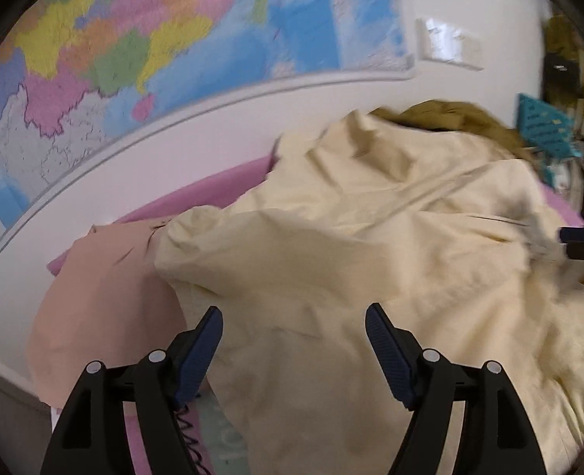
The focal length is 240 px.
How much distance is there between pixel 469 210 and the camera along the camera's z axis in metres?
0.215

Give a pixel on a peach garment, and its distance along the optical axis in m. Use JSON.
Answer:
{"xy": [98, 290], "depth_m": 0.187}

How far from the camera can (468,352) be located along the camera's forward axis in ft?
0.388

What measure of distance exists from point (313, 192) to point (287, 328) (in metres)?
0.167

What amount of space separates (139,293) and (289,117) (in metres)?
0.295

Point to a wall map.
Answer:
(156, 50)

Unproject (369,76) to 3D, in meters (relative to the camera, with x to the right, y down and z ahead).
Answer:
(0.123, -0.259, 0.306)

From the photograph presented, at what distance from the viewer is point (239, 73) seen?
25.2cm

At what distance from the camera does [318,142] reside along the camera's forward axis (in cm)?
33.6

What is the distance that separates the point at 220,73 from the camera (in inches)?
9.55

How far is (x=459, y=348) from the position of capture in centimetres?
12.2

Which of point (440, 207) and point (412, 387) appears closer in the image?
point (412, 387)

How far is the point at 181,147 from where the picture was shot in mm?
286

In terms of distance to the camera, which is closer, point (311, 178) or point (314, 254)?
point (314, 254)

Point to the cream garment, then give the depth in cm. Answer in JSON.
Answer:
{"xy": [331, 259], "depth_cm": 15.8}

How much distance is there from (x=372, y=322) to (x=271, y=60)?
0.319m

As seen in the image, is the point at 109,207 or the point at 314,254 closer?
the point at 314,254

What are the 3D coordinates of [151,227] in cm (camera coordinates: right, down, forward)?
(-18.4, -1.4, 27.6)

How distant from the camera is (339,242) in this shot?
0.154m

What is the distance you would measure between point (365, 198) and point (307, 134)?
14.5cm
